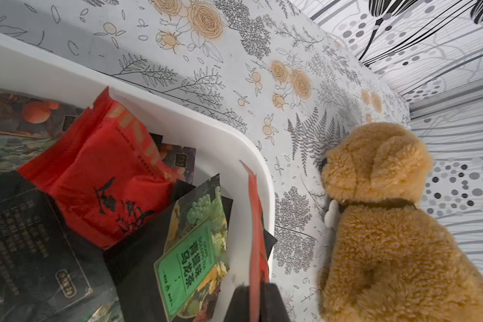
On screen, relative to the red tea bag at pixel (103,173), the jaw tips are lower.
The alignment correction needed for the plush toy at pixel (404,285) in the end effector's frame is 5.8in right and 4.8in down.
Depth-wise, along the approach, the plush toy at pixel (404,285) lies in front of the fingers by 3.7in.
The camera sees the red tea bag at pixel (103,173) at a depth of 4.6in.
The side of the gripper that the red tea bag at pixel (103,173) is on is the left.
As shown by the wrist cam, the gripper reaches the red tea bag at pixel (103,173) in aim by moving up.
